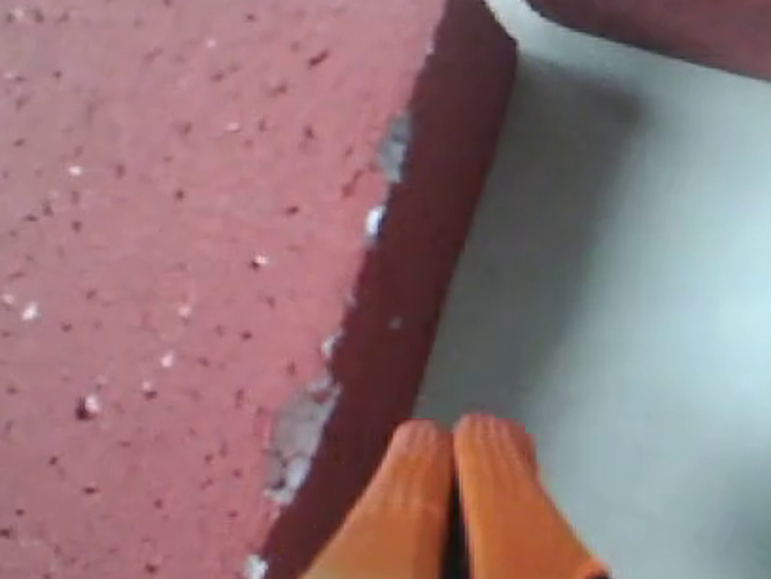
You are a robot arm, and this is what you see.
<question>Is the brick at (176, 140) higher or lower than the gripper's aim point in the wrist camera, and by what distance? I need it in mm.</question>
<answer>I'd say 38 mm up.</answer>
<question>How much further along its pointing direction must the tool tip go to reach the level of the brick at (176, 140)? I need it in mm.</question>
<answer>32 mm forward.</answer>
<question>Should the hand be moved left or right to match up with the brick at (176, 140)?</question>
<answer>It's left for the brick at (176, 140).</answer>
